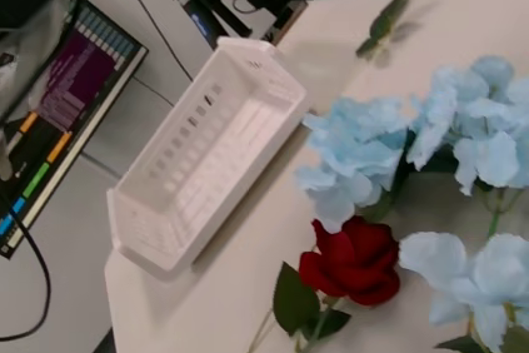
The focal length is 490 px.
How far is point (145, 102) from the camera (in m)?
2.417
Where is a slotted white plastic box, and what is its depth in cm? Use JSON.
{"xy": [241, 105], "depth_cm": 92.7}
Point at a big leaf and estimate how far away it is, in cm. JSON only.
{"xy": [292, 303], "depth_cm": 44.9}
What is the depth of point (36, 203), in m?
1.989
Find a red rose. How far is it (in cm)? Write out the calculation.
Location: (360, 262)
Opposite edges: (343, 296), (364, 221)
Apparent size = sqrt((364 - 343)**2 + (296 - 221)**2) = 78 px
True size ~ 6.7 cm
Distance from the camera = focal length * true size / apparent size = 490 * 6.7 / 78 = 42.1 cm
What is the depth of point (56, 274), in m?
2.539
